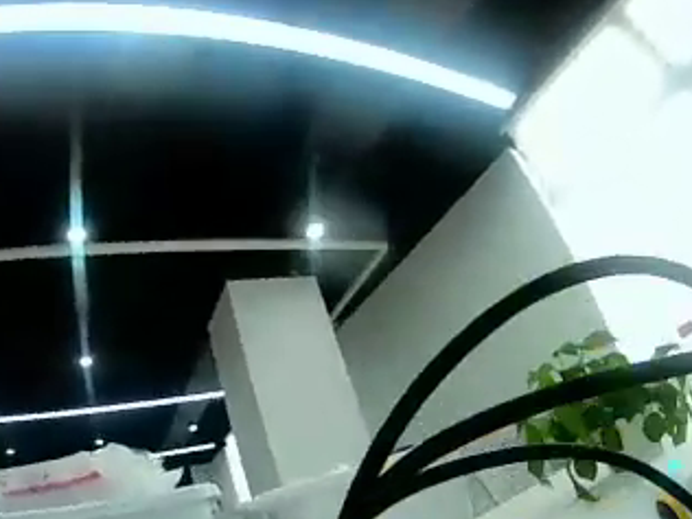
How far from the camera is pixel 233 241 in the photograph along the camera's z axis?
10.386 ft

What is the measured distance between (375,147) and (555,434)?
242.2 cm

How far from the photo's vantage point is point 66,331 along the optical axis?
3.512 m

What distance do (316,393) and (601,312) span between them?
1943 mm

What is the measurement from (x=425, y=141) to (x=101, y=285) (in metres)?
2.659

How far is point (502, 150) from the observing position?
9.840 ft

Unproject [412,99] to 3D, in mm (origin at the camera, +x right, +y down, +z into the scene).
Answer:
(414, -998, 2732)

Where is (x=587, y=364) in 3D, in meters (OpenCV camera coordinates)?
(0.542, 0.221, 0.909)

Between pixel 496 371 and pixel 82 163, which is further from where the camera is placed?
pixel 496 371

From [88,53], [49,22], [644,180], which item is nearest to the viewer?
[49,22]

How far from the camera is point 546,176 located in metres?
2.729

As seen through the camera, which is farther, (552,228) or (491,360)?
(491,360)

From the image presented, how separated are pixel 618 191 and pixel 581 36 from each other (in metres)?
0.998

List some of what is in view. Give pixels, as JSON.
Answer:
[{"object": "black data cable", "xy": [614, 371]}]

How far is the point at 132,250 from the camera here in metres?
2.813

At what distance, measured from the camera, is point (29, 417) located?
13.537 ft

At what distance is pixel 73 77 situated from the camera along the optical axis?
1893 millimetres

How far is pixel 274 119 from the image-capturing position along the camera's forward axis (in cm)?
258.4
